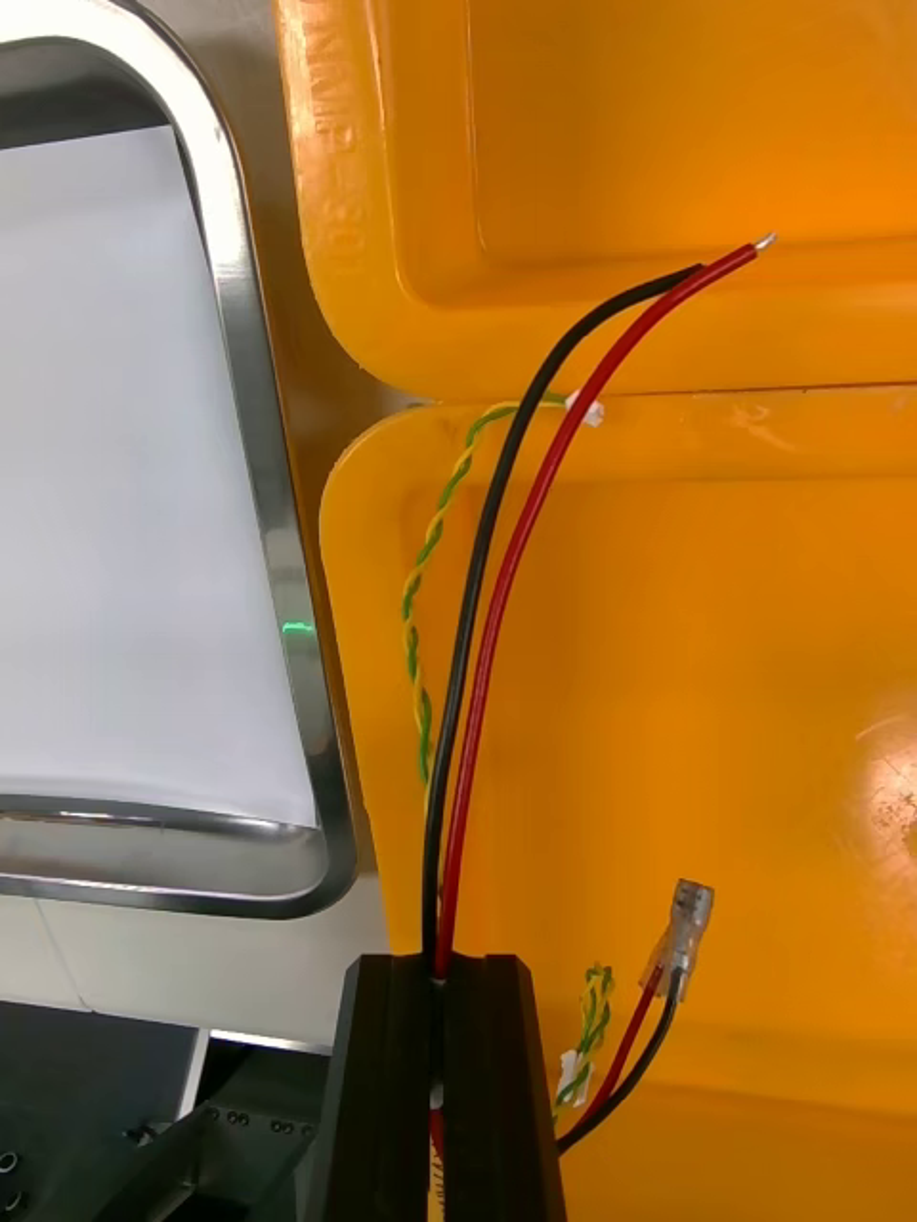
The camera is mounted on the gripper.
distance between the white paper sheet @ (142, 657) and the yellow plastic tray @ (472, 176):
17.7 cm.
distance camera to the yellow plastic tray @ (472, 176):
17.3 cm.
